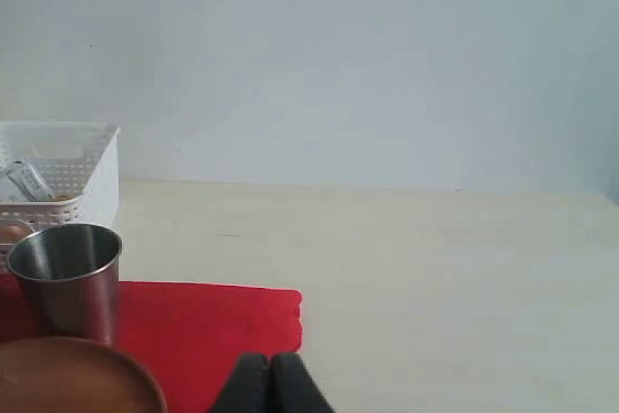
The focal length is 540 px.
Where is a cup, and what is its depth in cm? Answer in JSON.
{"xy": [64, 266], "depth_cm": 41.6}
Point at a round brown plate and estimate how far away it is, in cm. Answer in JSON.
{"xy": [52, 403], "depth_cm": 31.3}
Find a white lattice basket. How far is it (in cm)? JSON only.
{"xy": [74, 154], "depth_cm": 62.9}
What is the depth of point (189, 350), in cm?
40.2
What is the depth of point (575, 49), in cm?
58.9
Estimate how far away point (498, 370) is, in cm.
41.3
